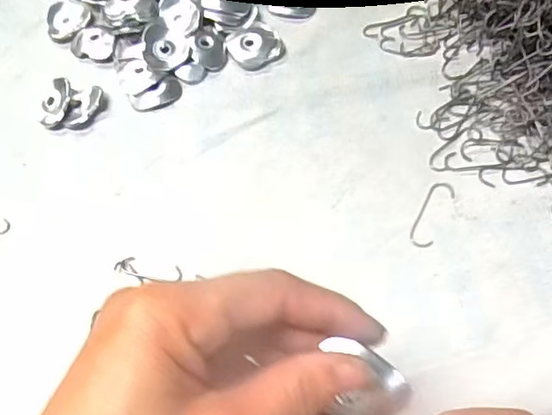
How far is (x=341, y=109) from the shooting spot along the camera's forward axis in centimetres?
39.4

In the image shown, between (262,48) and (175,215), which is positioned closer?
(175,215)

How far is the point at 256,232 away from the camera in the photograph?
1.170 ft

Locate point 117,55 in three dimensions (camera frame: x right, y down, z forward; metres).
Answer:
(-0.117, -0.112, 0.421)

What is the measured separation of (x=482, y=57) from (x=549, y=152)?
84mm

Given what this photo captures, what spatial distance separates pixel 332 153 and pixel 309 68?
0.07 meters

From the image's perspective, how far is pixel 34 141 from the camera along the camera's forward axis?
0.39m

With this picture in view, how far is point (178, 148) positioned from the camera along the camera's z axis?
1.266 feet

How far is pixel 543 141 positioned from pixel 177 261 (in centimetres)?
25.1

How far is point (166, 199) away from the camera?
14.57 inches

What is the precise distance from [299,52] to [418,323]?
0.689 feet

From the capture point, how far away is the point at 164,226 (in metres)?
0.36

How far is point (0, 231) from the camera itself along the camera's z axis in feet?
1.21

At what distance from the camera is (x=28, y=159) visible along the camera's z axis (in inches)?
15.33

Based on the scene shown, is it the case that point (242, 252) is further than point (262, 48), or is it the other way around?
point (262, 48)

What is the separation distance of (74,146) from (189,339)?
26.9 centimetres

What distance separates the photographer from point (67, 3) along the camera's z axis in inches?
17.20

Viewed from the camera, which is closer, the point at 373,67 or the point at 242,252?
the point at 242,252

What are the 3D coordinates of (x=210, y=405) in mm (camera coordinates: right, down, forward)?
(-19, 57, 163)

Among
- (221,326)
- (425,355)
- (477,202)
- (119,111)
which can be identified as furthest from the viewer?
(119,111)

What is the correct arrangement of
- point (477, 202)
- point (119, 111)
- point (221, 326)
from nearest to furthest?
1. point (221, 326)
2. point (477, 202)
3. point (119, 111)

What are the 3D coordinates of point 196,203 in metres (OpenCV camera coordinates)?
(-0.051, -0.002, 0.367)

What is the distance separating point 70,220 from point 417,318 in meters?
0.23
